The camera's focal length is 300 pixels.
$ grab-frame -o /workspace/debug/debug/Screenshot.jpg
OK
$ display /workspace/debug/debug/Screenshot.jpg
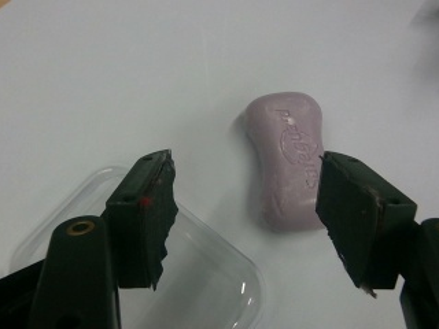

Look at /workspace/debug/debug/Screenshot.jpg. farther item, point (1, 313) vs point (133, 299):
point (133, 299)
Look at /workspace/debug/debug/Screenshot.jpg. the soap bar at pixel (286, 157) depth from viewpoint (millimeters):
174
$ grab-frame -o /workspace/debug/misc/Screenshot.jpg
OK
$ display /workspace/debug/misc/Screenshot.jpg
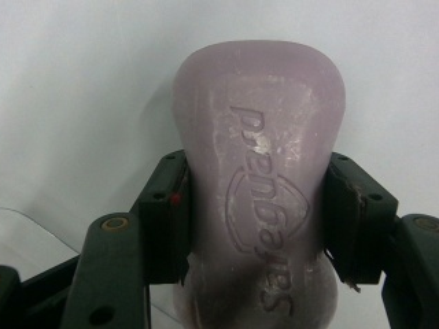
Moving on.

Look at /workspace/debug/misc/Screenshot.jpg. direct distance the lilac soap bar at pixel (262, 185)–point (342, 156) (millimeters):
37
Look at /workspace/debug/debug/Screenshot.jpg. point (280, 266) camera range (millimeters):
179
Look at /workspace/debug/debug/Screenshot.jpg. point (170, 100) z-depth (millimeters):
230
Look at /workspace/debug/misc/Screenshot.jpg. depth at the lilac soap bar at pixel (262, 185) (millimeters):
71
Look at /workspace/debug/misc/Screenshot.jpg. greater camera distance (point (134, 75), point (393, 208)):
point (134, 75)
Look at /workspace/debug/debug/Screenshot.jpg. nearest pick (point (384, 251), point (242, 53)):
point (384, 251)
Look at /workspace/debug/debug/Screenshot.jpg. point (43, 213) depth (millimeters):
197
